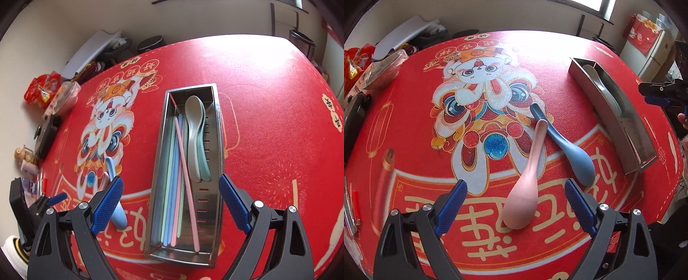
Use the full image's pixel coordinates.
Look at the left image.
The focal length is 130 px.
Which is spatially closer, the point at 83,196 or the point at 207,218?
the point at 207,218

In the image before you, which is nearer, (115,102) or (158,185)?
(158,185)

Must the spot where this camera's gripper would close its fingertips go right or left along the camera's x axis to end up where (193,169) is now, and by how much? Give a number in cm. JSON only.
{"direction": "right", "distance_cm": 3.4}

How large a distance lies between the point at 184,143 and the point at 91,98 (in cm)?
44.8

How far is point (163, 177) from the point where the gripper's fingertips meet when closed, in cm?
6.9

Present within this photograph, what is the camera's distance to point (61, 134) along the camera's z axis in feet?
1.473

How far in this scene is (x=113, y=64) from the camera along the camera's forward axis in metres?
0.913

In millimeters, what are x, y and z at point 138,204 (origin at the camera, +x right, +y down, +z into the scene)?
(-55, 107, 212)

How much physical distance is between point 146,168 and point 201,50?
15.01 inches

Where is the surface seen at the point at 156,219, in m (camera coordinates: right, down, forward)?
(-0.019, 0.105, 0.161)

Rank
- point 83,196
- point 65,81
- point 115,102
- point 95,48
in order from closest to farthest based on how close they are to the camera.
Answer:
point 83,196
point 115,102
point 65,81
point 95,48

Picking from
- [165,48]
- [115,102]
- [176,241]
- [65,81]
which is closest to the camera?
[176,241]

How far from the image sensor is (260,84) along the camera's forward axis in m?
0.223

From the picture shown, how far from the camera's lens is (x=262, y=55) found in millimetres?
253

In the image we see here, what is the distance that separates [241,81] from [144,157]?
26.5 centimetres

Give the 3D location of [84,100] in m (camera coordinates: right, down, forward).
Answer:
(-0.373, -0.186, 0.476)

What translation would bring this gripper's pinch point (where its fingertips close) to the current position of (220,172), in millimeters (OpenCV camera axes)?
(62, -1, 21)

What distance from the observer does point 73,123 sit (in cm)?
42.8

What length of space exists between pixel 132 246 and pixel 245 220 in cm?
21.3

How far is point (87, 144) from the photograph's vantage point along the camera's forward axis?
0.332 meters

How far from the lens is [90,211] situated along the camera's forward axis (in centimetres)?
6.9

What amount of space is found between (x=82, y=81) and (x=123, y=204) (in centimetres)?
86.8

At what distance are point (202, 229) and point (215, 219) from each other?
24mm

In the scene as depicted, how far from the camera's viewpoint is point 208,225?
0.160m

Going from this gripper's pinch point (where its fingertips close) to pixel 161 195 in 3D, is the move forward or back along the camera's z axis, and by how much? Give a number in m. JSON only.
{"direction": "forward", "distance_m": 0.053}

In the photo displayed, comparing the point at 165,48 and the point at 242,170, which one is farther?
the point at 165,48

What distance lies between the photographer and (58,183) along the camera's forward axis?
12.84 inches
